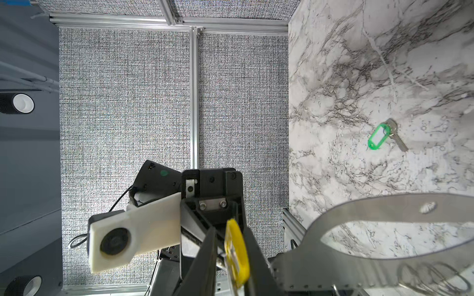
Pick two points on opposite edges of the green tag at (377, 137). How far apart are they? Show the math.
Actual size ≈ 4.6 cm
Opposite edges: (370, 148), (387, 125)
Size in pixels = √((387 - 370)² + (148 - 125)²) = 29 px
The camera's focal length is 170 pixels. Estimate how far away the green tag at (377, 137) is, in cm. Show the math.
Distance = focal length × actual size / size in pixels = 170 × 4.6 / 29 = 27.0 cm
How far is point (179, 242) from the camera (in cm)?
18.3
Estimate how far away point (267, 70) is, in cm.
73.7
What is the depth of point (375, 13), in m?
0.288
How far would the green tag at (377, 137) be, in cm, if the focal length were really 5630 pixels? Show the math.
Distance = focal length × actual size / size in pixels = 5630 × 4.6 / 29 = 893.0 cm
